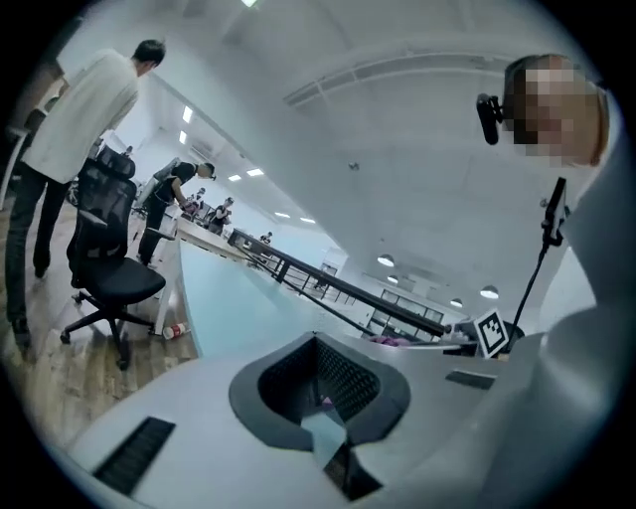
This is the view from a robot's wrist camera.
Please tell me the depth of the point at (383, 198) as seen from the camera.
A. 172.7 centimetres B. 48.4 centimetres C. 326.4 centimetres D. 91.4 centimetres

C. 326.4 centimetres

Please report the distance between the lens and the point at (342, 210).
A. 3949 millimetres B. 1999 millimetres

A. 3949 millimetres

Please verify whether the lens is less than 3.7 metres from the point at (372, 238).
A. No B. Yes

A. No

